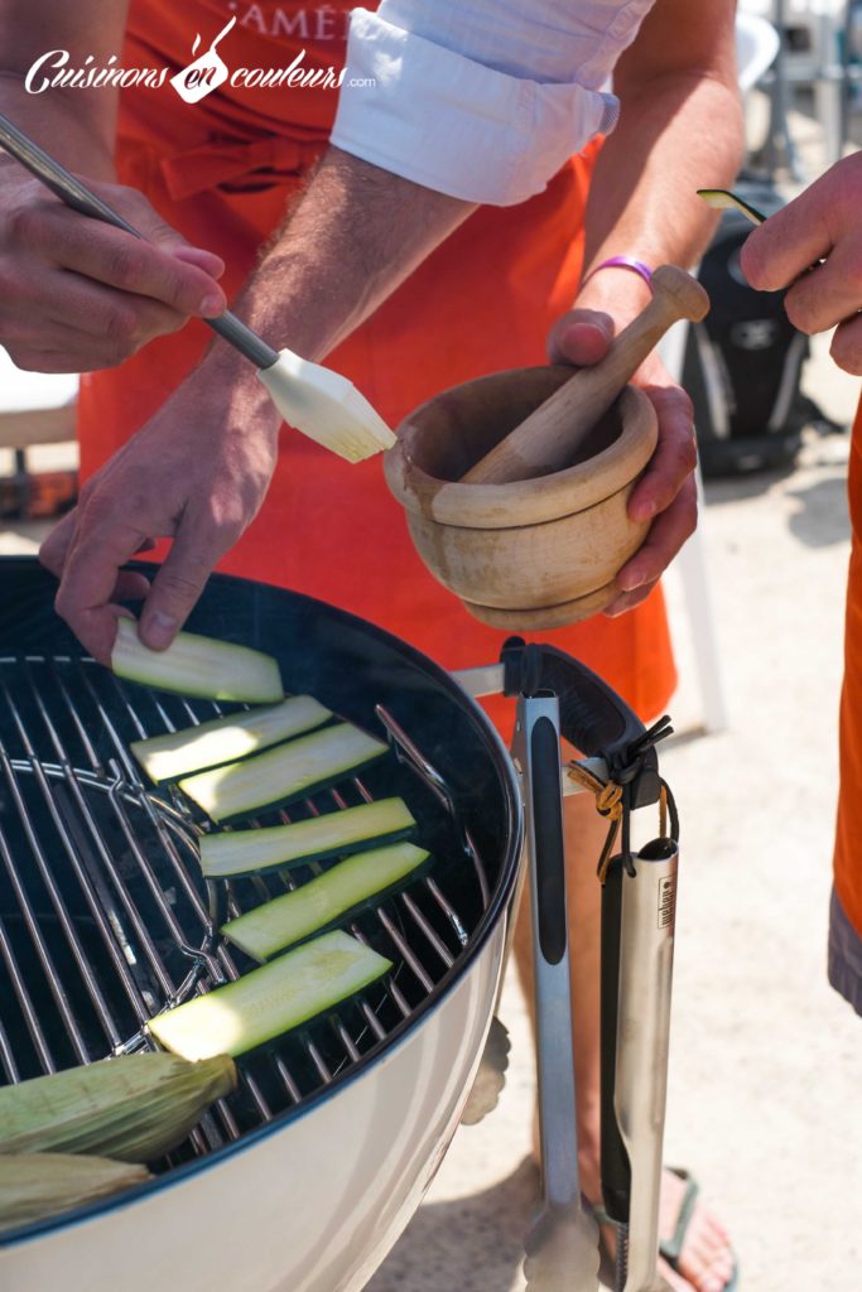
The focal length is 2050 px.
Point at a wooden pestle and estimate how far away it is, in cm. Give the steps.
Pixel: (590, 389)
Opposite edges: (496, 482), (696, 280)
Span in the image = sqrt((696 - 496)^2 + (482 - 280)^2) = 284 px
True span: about 15.4 cm
Distance from the camera = focal length * true span / span in the image = 2050 * 15.4 / 284 = 111.2 cm
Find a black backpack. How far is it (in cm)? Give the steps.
Pixel: (745, 361)
Opposite edges: (737, 182), (752, 469)
Span in the image = sqrt((752 - 737)^2 + (469 - 182)^2) = 287 px
True span: about 37.5 cm
Distance from the camera = focal length * true span / span in the image = 2050 * 37.5 / 287 = 267.9 cm
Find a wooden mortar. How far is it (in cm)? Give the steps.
Pixel: (523, 519)
Opposite edges: (403, 423), (621, 565)
Span in the image = sqrt((621 - 403)^2 + (565 - 423)^2) = 260 px
True span: about 13.7 cm
Distance from the camera = focal length * true span / span in the image = 2050 * 13.7 / 260 = 108.0 cm
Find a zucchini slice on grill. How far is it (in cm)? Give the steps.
Pixel: (269, 999)
Opposite edges: (160, 1042), (377, 955)
Span in the image = sqrt((377 - 160)^2 + (1042 - 955)^2) = 234 px
True span: about 11.0 cm
Distance from the camera = focal length * true span / span in the image = 2050 * 11.0 / 234 = 96.4 cm
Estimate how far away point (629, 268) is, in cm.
125.7
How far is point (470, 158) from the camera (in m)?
1.186
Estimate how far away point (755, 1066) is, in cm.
166.6
